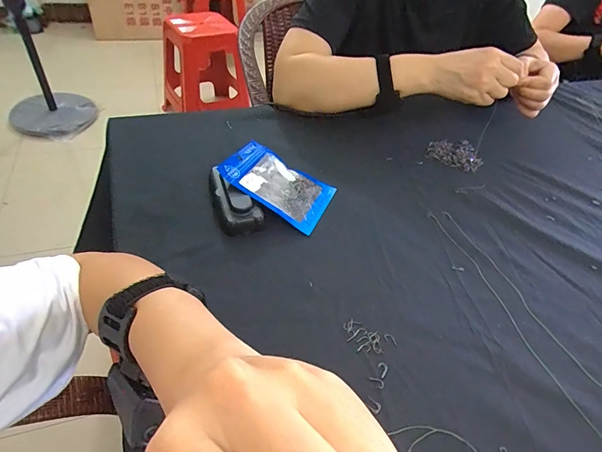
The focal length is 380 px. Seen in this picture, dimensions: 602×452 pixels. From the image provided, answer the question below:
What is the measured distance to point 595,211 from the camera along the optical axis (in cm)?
52.7

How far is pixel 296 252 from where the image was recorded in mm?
412

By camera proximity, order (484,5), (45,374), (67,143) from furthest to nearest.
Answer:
(67,143) → (484,5) → (45,374)

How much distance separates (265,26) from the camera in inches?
41.13

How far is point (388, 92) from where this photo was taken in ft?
1.881

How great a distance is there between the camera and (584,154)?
627mm

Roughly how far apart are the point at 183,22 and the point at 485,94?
6.640 feet

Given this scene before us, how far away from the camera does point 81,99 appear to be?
213.0 centimetres

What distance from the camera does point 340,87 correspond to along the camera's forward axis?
576mm

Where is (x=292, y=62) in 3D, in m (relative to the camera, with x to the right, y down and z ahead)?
(-0.014, -0.250, 0.578)

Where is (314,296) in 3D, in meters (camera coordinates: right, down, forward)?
(0.014, 0.071, 0.380)

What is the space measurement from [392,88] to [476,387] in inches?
16.31

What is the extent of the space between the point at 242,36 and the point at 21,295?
0.891 metres

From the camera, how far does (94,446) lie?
97.4 centimetres

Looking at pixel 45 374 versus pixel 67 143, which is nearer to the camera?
pixel 45 374

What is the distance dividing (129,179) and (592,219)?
70.8 centimetres

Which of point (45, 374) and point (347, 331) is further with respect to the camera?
point (347, 331)

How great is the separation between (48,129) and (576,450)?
245.6 centimetres

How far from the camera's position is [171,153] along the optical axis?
0.629 metres

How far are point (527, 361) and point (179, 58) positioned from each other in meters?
2.685

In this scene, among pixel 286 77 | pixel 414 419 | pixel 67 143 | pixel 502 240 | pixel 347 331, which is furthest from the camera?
pixel 67 143

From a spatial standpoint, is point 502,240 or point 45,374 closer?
point 45,374

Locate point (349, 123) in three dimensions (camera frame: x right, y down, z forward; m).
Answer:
(0.077, -0.164, 0.602)
